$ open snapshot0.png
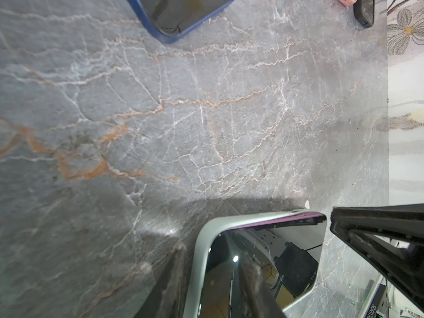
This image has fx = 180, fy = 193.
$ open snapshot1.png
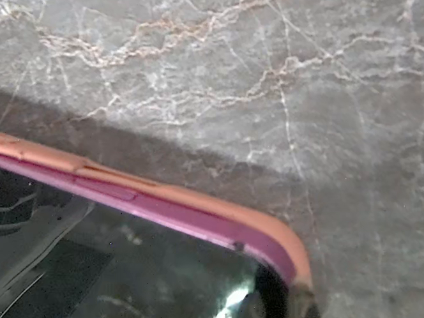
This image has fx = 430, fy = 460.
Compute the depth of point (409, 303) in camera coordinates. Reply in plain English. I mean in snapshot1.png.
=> Approximately 0.10 meters.
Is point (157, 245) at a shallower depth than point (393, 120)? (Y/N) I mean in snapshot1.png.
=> N.
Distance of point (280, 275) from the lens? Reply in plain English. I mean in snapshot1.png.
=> Close to 0.10 meters.
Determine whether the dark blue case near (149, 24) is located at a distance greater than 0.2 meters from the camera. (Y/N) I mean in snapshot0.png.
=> N.
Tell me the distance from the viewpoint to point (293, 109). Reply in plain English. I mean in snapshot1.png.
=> I'd estimate 0.10 meters.
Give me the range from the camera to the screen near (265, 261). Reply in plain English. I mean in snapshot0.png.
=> The screen near (265, 261) sits about 0.13 meters away.
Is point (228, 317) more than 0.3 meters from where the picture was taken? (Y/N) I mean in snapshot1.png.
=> N.
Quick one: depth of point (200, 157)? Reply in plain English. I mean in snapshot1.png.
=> Roughly 0.12 meters from the viewpoint.
